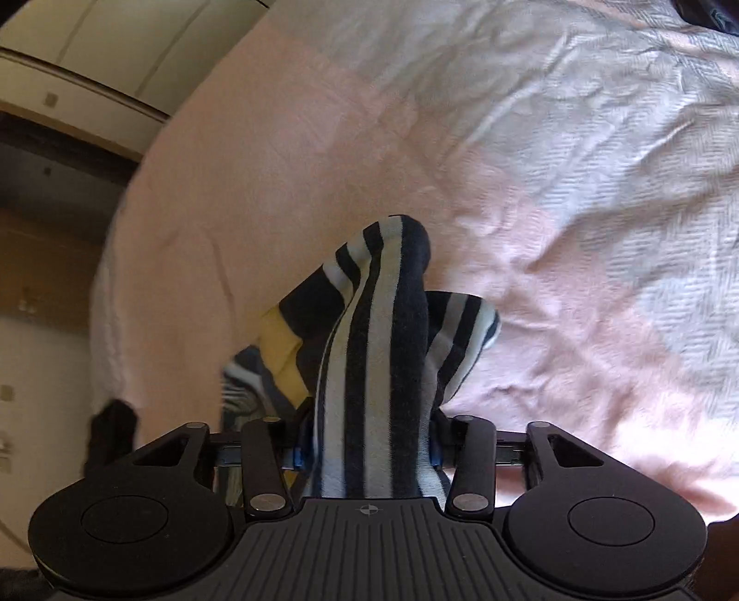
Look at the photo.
Operator: At which pixel can you see a pink bedspread, and how far away, in cm?
Robot: (554, 162), 20 centimetres
